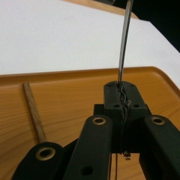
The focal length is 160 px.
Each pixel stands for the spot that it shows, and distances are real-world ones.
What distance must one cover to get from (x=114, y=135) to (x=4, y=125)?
0.120m

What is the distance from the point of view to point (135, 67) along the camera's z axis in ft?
1.025

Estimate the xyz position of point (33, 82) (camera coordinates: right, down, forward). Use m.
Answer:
(-0.067, -0.009, 0.202)

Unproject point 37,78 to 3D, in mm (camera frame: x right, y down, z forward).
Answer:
(-63, -14, 204)

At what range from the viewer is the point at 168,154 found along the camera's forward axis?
0.052 meters

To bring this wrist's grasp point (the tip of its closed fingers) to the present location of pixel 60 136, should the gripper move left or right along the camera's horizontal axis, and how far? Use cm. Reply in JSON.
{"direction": "left", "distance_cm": 5.0}

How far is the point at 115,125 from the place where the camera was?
82 millimetres

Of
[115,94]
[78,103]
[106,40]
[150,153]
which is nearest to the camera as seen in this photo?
[150,153]

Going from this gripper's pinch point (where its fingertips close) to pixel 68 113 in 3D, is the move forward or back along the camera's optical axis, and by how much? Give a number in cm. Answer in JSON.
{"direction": "forward", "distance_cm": 8.3}

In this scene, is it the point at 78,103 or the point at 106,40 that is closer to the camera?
the point at 78,103

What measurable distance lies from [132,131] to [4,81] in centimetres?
15.5

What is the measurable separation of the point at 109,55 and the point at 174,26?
1.042m

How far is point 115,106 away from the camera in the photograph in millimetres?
86

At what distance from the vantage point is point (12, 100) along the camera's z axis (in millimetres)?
178

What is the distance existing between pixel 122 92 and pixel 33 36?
0.698 ft

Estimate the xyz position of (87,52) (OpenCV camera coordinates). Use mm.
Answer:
(-4, -68, 296)

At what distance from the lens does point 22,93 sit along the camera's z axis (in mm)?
187

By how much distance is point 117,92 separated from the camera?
99 mm

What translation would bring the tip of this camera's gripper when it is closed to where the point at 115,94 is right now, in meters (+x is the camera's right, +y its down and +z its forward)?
(-0.004, -0.005, -0.017)

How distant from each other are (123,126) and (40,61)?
185mm

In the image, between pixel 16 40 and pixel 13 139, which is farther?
pixel 16 40

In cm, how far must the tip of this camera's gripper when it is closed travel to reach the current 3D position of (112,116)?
3.2

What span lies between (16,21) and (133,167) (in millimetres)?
271

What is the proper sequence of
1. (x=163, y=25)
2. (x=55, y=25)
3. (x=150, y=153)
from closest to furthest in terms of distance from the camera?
(x=150, y=153)
(x=55, y=25)
(x=163, y=25)

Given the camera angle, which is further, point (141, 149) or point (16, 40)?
point (16, 40)

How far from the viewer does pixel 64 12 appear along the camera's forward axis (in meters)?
0.352

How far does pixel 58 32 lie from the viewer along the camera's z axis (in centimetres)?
29.7
